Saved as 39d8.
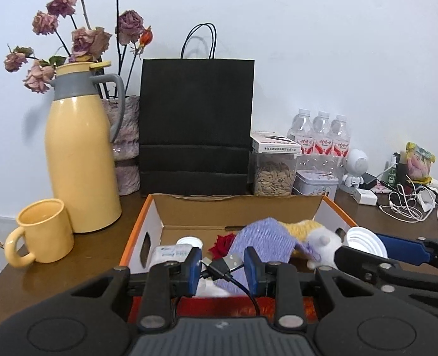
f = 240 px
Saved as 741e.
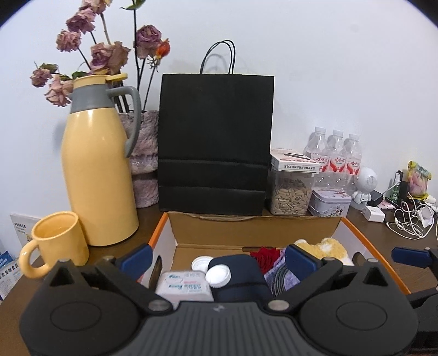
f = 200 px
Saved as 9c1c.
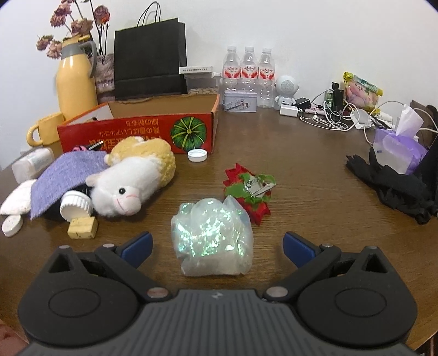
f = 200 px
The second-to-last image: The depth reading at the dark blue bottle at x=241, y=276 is 230 mm.
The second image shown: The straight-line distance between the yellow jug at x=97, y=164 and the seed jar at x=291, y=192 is 412 mm.
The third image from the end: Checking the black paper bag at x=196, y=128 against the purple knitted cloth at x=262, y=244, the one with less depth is the purple knitted cloth.
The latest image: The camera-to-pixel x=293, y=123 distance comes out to 525 mm.
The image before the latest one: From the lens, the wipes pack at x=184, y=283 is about 214 mm away.
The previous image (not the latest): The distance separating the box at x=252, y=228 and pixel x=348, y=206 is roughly 313 mm.
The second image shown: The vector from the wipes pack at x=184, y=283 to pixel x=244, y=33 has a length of 587 mm.
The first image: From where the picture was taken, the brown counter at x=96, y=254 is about 335 mm away.
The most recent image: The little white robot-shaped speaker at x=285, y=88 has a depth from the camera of 628 mm.
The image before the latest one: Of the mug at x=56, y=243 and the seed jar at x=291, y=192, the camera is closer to the mug.
